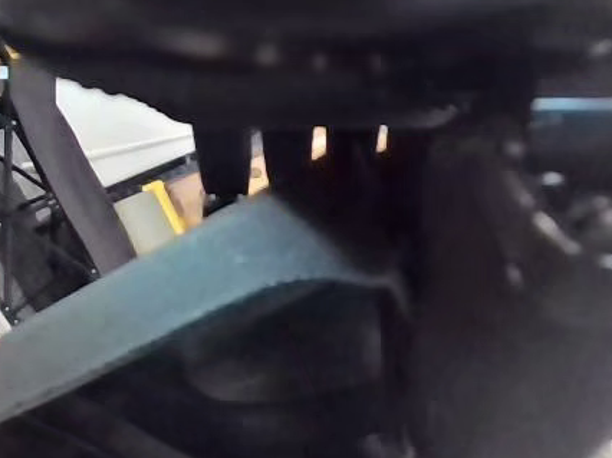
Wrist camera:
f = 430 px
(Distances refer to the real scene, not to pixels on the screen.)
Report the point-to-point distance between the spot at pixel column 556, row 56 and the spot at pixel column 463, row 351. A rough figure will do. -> 0.04 m
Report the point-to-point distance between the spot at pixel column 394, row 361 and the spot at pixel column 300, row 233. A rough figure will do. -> 0.03 m
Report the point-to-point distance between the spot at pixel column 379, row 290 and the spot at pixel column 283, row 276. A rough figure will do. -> 0.02 m
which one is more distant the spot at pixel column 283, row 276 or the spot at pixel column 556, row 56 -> the spot at pixel column 283, row 276
